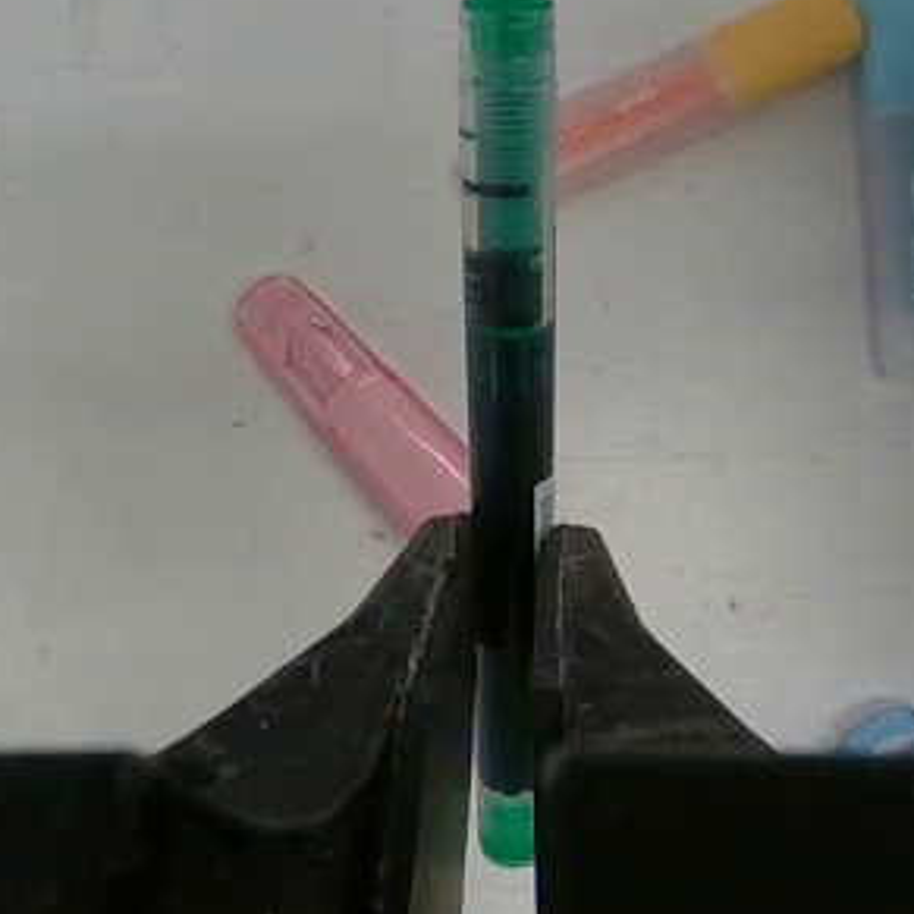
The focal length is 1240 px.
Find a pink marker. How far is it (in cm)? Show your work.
Location: (343, 387)
Endpoints: (319, 432), (391, 371)
Apparent size = sqrt((391 - 319)**2 + (432 - 371)**2) = 94 px
Real size ~ 2.4 cm
Depth = focal length * real size / apparent size = 1240 * 2.4 / 94 = 31.7 cm
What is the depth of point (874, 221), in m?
0.34
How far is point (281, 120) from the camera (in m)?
0.34
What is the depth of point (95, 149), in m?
0.34
